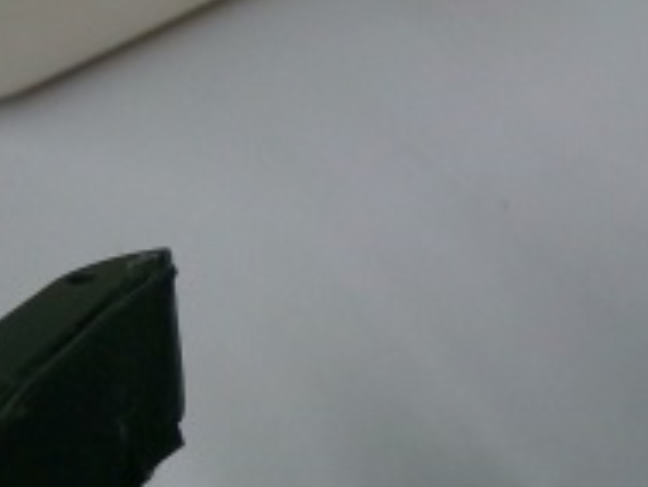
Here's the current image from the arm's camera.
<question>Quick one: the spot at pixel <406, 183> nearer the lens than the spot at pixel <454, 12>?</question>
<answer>yes</answer>
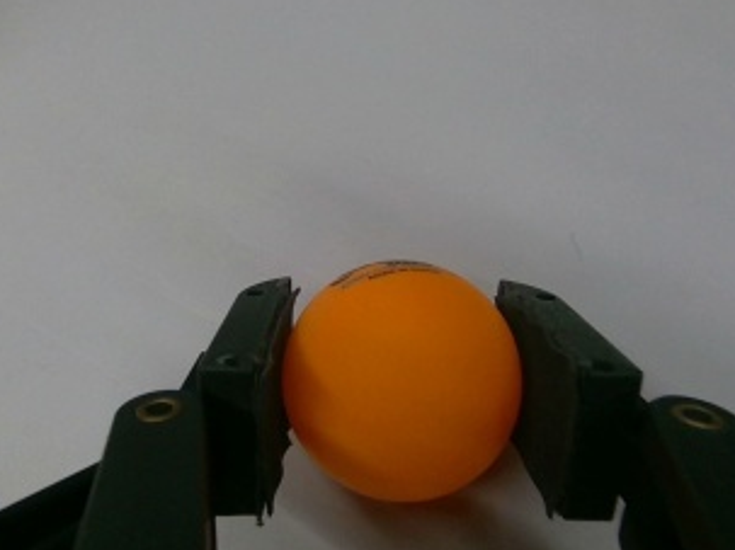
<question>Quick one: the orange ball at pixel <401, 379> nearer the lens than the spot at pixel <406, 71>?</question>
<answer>yes</answer>
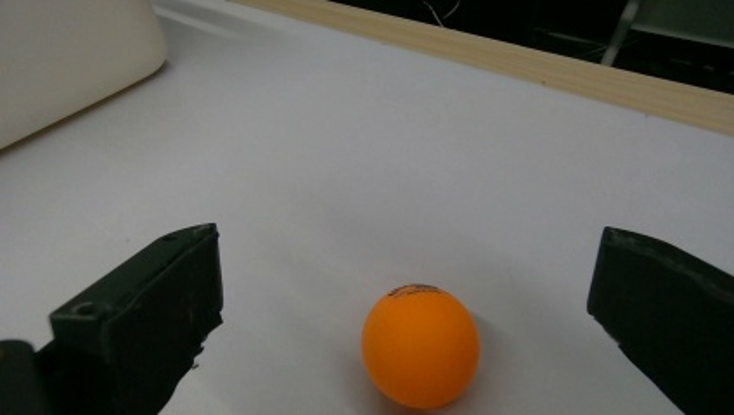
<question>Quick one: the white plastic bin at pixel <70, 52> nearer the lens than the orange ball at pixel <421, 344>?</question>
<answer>no</answer>
